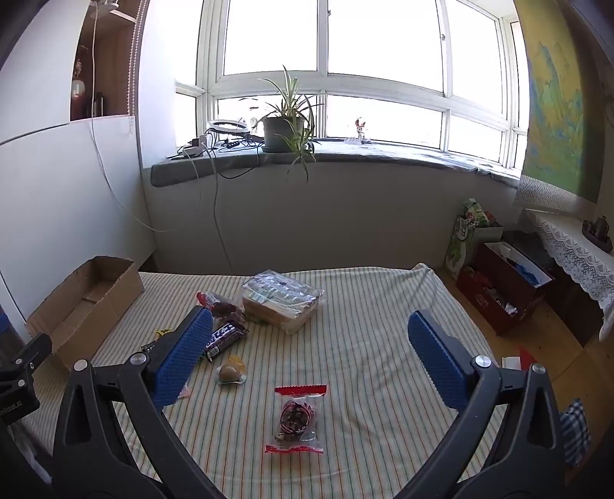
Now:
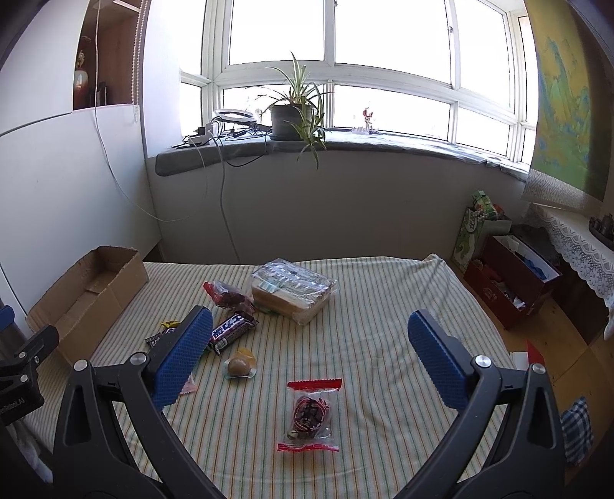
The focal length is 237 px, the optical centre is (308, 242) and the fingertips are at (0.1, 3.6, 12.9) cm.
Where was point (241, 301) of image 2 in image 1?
[232, 311]
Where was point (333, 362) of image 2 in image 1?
[319, 370]
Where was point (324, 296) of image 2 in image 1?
[311, 306]
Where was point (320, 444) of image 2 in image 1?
[305, 446]
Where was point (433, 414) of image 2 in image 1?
[417, 419]
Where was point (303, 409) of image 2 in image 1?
[289, 413]
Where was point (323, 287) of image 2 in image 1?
[310, 297]
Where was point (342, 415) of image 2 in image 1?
[328, 420]
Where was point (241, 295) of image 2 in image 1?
[233, 305]
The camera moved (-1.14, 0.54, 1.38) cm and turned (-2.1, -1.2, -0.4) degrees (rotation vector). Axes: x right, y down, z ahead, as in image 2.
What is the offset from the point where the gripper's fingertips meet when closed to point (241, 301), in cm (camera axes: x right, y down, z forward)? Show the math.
In image 1: (232, 311)
Lens distortion: small
Without the rotation = (232, 311) rotated by (2.1, 1.2, 0.4) degrees = (238, 301)
Parallax in x = 238 - 241 = -3 px, too small to triangulate
Estimated depth: about 33.7 cm
Right of the camera: about -10.0 cm
Down from the camera: about 8.9 cm
Offset = (right, down, depth) - fingertips = (-10.0, 8.9, 33.7) - (0.1, 3.6, 12.9) = (-10.1, 5.3, 20.8) cm
Between the fingers? no
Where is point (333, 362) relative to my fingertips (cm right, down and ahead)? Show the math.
In image 1: (319, 370)
Lens distortion: too large to triangulate
Estimated depth: about 26.1 cm
Right of the camera: about 3.0 cm
Down from the camera: about 14.7 cm
Offset = (right, down, depth) - fingertips = (3.0, 14.7, 26.1) - (0.1, 3.6, 12.9) = (2.9, 11.1, 13.2) cm
Between the fingers? no
